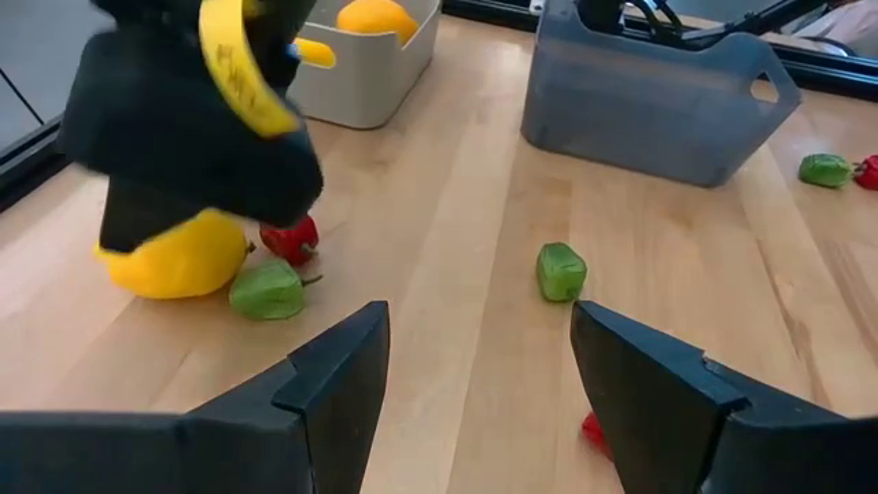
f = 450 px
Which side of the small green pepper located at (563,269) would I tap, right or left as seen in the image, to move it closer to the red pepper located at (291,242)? right
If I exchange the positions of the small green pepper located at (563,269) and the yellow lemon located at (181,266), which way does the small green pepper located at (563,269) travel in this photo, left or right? left
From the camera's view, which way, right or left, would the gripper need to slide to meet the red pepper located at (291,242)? left
